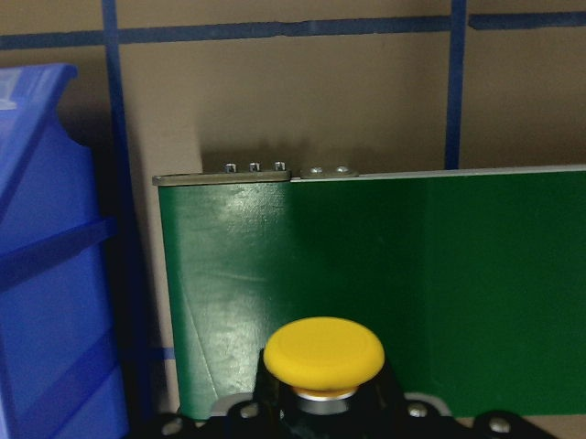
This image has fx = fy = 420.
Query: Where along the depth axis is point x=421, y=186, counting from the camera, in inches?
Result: about 9.4 inches
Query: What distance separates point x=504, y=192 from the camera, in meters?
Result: about 0.237 meters
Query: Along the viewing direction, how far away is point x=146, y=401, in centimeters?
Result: about 34.8 centimeters
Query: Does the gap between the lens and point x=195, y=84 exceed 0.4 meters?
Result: no
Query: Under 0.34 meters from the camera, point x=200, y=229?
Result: yes
